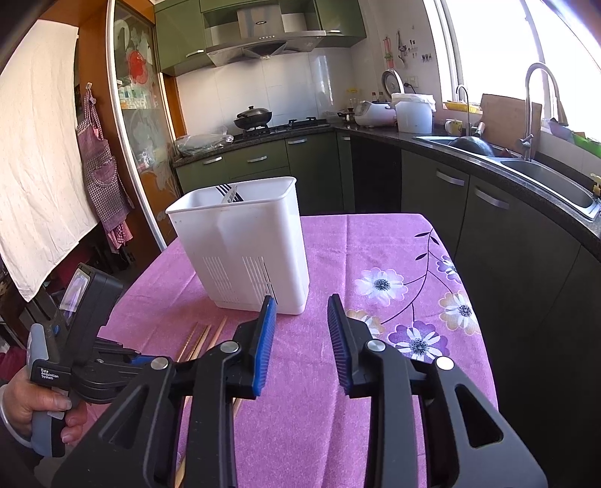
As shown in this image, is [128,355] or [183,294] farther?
[183,294]

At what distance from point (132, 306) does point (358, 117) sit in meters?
1.503

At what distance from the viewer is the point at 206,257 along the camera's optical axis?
0.248m

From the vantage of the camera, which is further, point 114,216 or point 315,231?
point 114,216

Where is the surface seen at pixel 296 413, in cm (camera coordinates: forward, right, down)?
(17.6, -0.2, 15.4)

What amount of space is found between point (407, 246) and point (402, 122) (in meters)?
0.985

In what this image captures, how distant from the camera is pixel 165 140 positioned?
4.686 ft

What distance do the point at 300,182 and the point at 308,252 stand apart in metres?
1.480

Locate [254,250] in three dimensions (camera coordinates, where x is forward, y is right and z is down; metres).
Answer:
(0.226, -0.044, 0.003)

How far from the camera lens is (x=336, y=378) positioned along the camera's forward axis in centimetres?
20.2

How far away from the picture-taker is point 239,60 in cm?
155.7

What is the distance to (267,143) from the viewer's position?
1564 mm

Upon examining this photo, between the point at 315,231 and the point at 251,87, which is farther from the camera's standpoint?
the point at 251,87

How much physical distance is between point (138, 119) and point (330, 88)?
1719 mm

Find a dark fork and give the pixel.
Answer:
(235, 197)

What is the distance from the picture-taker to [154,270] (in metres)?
0.422

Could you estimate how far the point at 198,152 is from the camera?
155.5cm

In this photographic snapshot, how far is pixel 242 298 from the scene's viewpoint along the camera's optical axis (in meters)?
0.280
